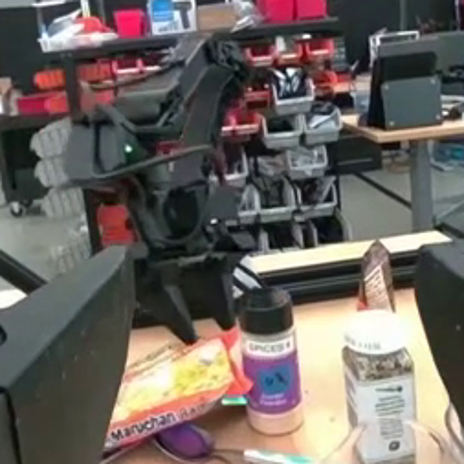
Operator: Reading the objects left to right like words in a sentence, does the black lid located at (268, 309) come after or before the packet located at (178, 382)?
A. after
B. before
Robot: A.
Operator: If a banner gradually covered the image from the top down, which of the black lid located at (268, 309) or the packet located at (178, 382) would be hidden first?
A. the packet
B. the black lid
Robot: B.
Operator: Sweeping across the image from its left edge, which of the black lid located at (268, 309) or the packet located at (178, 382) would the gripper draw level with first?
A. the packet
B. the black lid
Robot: A.
